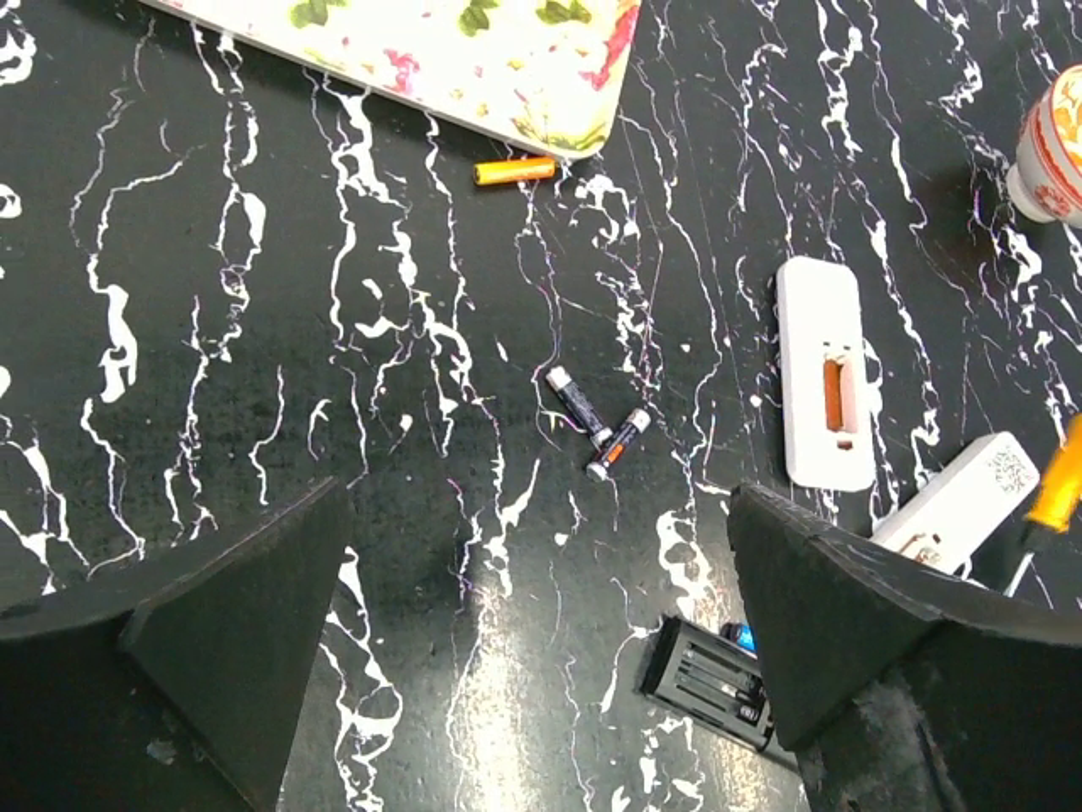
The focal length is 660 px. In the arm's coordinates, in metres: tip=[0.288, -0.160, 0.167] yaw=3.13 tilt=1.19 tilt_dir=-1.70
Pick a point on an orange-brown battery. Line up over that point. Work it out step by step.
Orange-brown battery: at (494, 173)
Where the gripper would land: (438, 556)
Error right in the picture: about 0.016 m
Error up in the picture: about 0.195 m
Picture right, in the arm's axes = (cos(yaw), sin(yaw)) = (cos(3.13), sin(3.13)) = (-1.000, 0.012)
Picture up, in the arm's axes = (-sin(yaw), cos(yaw)) = (-0.012, -1.000)
Move = error right * picture right + error up * picture up = 0.016 * (-1.000, 0.012) + 0.195 * (-0.012, -1.000) = (-0.018, -0.195) m
Target = tip + move = (0.288, -0.160) + (-0.018, -0.195) = (0.270, -0.355) m
Distance to move = sqrt((-0.018)^2 + (-0.195)^2) = 0.196 m
Lined up before moving (within 0.02 m)? 0.196 >= 0.02, so no
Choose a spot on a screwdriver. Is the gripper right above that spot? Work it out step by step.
Screwdriver: at (1050, 515)
Where the gripper would land: (438, 556)
Error right in the picture: about 0.337 m
Error up in the picture: about 0.032 m
Picture right, in the arm's axes = (cos(yaw), sin(yaw)) = (cos(3.13), sin(3.13)) = (-1.000, 0.012)
Picture up, in the arm's axes = (-sin(yaw), cos(yaw)) = (-0.012, -1.000)
Move = error right * picture right + error up * picture up = 0.337 * (-1.000, 0.012) + 0.032 * (-0.012, -1.000) = (-0.337, -0.028) m
Target = tip + move = (0.288, -0.160) + (-0.337, -0.028) = (-0.049, -0.188) m
Distance to move = sqrt((-0.337)^2 + (-0.028)^2) = 0.338 m
Lined up (within 0.02 m)? 0.338 >= 0.02, so no
